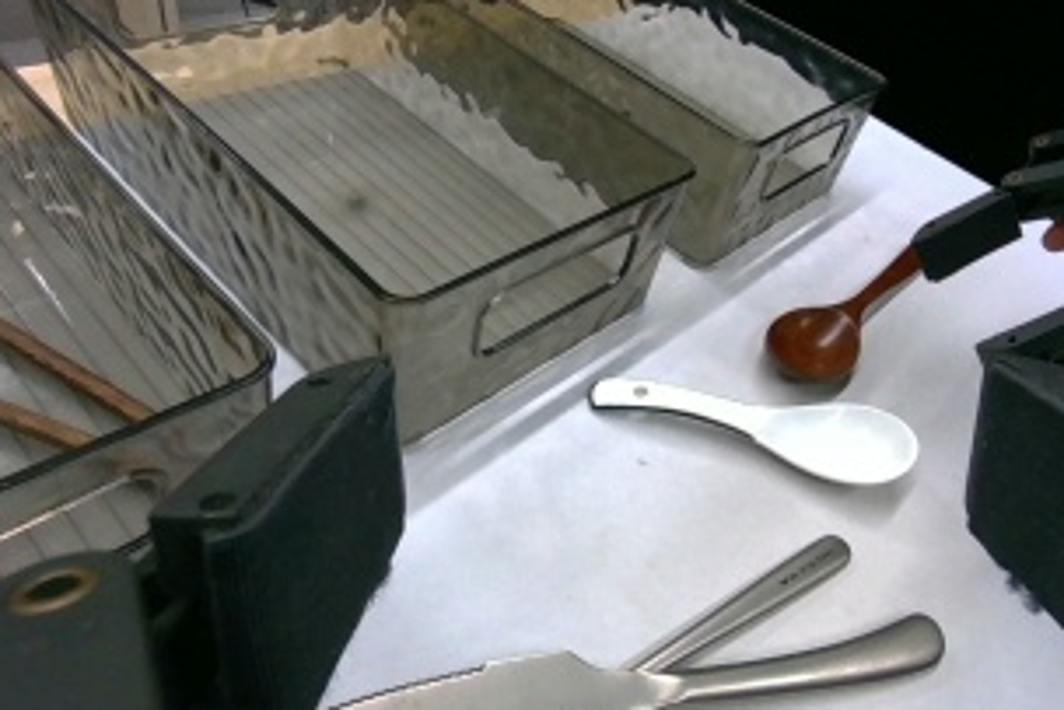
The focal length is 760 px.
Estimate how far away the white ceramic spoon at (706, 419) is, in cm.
31.0
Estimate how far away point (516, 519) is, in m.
0.270
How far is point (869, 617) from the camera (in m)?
0.276
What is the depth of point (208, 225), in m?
0.295
